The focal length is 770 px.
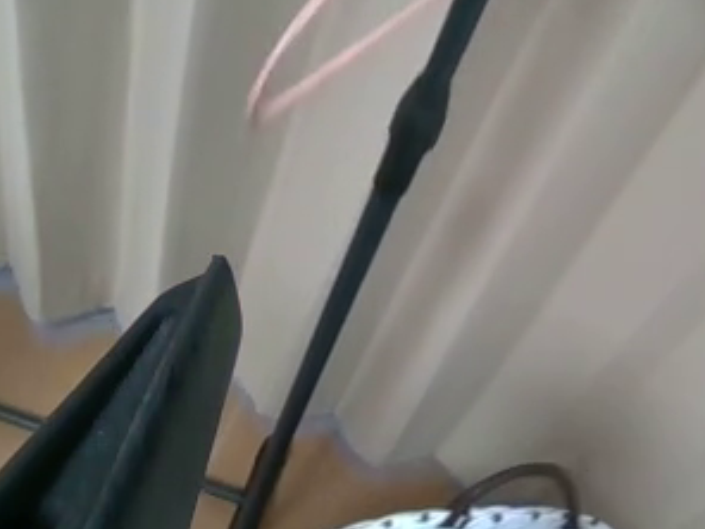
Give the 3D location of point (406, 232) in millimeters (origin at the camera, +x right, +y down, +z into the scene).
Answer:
(71, -39, 995)

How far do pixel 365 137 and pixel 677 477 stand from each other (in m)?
0.717

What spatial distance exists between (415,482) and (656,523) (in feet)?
1.288

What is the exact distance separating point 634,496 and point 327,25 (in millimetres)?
872

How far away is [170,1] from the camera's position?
33.76 inches

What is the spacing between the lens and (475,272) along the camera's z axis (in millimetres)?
1042

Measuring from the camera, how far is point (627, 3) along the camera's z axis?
739 millimetres

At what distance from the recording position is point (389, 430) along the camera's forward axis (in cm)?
120.8

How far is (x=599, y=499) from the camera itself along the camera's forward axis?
125.7cm

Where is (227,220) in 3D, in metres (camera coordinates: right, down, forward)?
(-0.154, -0.054, 1.038)

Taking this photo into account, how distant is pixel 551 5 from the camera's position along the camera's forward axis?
29.82 inches

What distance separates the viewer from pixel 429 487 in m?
1.228

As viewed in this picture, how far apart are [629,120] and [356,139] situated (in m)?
0.304

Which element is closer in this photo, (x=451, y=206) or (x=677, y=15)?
(x=677, y=15)

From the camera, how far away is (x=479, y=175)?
92.3 centimetres

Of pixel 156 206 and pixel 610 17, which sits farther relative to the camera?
pixel 156 206

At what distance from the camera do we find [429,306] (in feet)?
3.627

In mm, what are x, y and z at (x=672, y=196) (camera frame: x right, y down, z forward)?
(373, -80, 875)

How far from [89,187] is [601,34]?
0.648 m

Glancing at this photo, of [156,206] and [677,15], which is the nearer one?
[677,15]

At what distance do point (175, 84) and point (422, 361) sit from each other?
1.626ft
